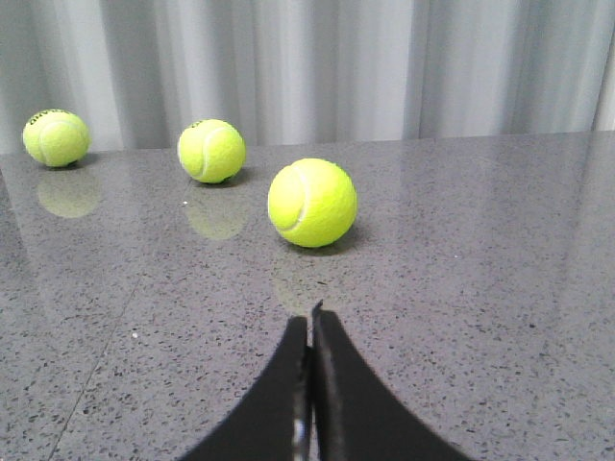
Q: the tennis ball at <312, 194> broader than 3.1 cm
Reply YES or NO.
A: YES
